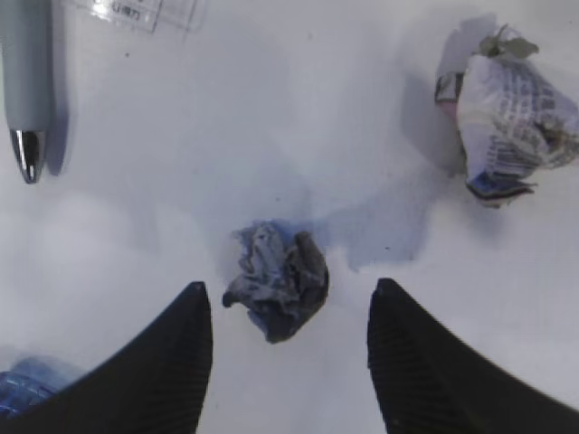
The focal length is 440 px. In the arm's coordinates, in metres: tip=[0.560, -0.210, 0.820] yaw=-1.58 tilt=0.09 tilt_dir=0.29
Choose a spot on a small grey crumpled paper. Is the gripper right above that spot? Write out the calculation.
Small grey crumpled paper: at (277, 278)
Spot straight below the gripper: (286, 293)
Error right in the picture ≈ -0.002 m
Error up in the picture ≈ 0.004 m
Picture right, in the arm's axes = (cos(yaw), sin(yaw)) = (cos(-1.58), sin(-1.58)) = (-0.009, -1.000)
Picture up, in the arm's axes = (-sin(yaw), cos(yaw)) = (1.000, -0.009)
Move = error right * picture right + error up * picture up = -0.002 * (-0.009, -1.000) + 0.004 * (1.000, -0.009) = (0.004, 0.002) m
New position = tip + move = (0.560, -0.210) + (0.004, 0.002) = (0.564, -0.208) m
Length of the move = sqrt(0.004^2 + 0.002^2) = 0.004 m
Lined up (within 0.02 m)? 0.004 < 0.02, so yes
